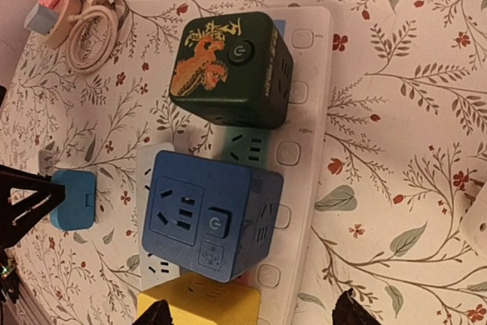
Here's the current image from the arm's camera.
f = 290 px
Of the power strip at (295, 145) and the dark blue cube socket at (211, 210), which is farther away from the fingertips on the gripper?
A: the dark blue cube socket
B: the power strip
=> B
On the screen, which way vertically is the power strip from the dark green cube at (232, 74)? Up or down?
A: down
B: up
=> A
